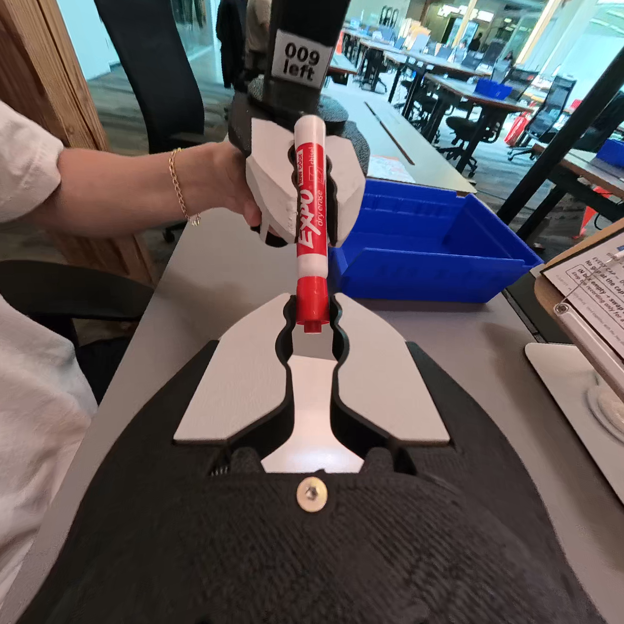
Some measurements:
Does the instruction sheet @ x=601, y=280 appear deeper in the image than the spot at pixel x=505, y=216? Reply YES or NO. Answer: NO
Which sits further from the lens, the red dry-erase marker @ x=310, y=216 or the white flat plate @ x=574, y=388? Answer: white flat plate
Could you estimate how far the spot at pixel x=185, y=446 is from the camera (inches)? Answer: 2.4
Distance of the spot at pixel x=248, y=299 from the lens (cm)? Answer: 37.0
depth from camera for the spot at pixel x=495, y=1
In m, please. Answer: 4.438
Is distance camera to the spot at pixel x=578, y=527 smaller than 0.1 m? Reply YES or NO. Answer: NO
